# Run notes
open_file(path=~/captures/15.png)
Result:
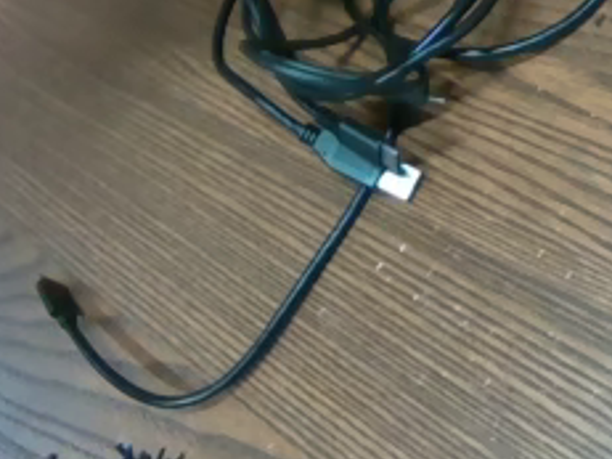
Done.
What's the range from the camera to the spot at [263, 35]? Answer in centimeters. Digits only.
33

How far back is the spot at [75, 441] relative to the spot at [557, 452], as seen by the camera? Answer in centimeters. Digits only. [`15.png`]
12

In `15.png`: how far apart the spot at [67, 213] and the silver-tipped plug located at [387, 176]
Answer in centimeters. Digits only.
17

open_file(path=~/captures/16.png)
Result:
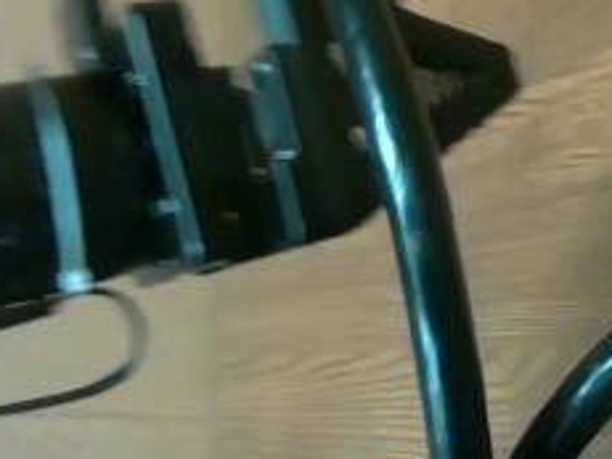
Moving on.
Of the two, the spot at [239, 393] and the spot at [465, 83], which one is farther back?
spot at [239, 393]

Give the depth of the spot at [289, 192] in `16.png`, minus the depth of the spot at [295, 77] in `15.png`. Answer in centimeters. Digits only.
-11

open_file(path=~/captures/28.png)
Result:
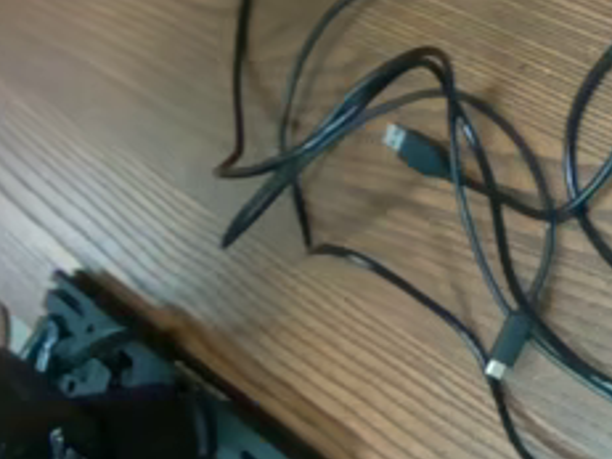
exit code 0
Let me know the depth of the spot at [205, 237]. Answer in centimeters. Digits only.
54

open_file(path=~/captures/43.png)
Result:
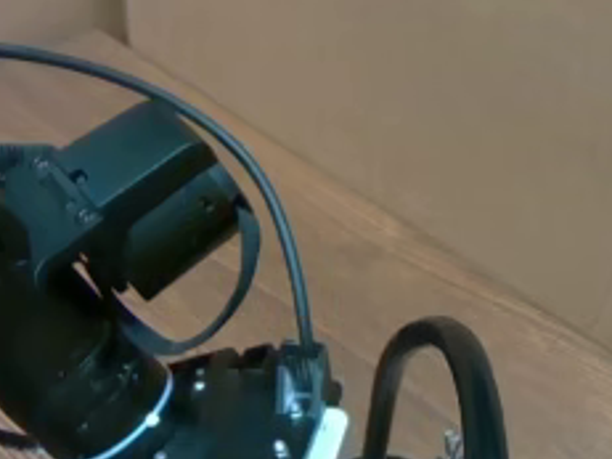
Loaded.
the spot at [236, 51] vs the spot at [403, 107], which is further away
spot at [236, 51]

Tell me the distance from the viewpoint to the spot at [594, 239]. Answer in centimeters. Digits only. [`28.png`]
37

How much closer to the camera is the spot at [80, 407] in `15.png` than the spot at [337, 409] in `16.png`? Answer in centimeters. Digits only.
32

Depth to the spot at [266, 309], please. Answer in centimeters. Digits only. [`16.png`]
86

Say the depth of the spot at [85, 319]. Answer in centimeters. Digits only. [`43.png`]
38

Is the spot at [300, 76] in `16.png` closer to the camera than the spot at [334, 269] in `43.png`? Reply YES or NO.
YES

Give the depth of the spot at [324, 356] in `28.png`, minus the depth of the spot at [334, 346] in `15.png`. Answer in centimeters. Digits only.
16

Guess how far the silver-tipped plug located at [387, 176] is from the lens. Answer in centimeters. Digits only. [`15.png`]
32

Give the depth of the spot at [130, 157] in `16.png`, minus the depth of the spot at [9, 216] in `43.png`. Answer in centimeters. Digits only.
-10

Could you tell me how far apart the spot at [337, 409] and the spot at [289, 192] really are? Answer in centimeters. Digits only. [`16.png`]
52

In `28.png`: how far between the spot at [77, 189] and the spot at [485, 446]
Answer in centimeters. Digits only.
34

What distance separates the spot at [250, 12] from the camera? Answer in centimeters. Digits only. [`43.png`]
94

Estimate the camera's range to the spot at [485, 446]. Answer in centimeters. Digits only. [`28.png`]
41

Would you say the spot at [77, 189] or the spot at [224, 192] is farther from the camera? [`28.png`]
spot at [77, 189]

